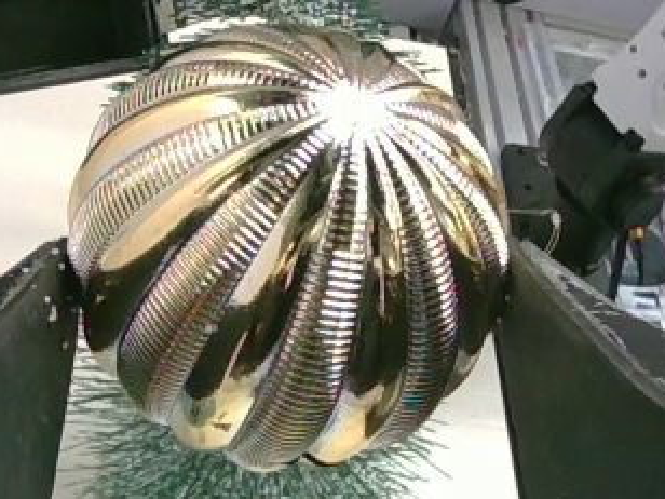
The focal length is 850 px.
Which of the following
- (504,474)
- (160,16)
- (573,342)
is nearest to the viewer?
(573,342)

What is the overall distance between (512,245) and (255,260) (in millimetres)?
46

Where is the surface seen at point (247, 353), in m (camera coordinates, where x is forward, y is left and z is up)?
(0.131, 0.013, -0.016)

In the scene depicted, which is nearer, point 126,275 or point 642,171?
point 126,275

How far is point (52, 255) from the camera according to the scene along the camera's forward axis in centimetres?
13.5

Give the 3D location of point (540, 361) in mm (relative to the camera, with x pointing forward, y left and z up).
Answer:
(126, -30, -16)

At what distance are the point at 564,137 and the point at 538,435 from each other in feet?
1.578

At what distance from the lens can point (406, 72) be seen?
0.144 m

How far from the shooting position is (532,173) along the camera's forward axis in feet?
2.263

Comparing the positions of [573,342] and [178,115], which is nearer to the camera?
[573,342]

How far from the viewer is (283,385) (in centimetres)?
13.4

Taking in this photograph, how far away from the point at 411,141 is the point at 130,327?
53mm

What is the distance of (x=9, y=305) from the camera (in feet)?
0.364

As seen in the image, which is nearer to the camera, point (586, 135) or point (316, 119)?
point (316, 119)

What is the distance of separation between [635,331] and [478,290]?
36 millimetres

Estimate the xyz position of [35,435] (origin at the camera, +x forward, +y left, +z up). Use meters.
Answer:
(0.117, 0.041, -0.025)

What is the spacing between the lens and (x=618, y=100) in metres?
0.540

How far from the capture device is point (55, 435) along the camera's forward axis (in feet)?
0.417

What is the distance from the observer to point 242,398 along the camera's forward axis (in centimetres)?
13.7

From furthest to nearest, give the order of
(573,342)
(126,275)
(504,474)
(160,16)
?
(504,474)
(160,16)
(126,275)
(573,342)

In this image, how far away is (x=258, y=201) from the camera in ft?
0.413

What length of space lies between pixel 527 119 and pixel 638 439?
70.1cm

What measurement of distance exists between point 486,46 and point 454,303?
727 mm
